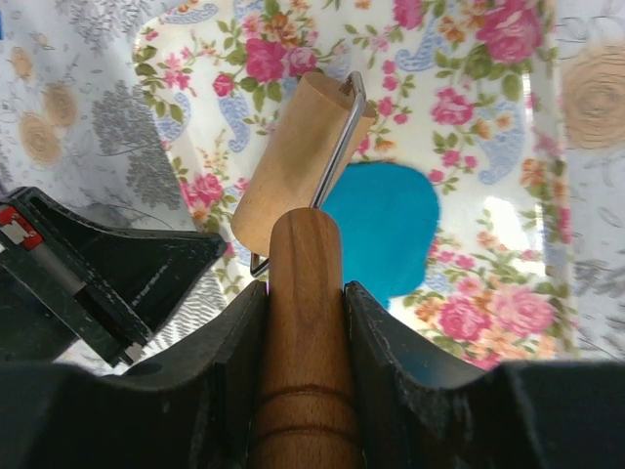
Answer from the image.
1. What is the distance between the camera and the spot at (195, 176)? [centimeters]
That's 28 cm.
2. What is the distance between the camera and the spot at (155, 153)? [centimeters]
That's 29 cm.
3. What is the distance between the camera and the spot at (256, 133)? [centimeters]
That's 25 cm.
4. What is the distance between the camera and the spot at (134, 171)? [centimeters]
That's 31 cm.
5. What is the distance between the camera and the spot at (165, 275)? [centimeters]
That's 25 cm.
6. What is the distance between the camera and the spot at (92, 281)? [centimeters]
That's 21 cm.
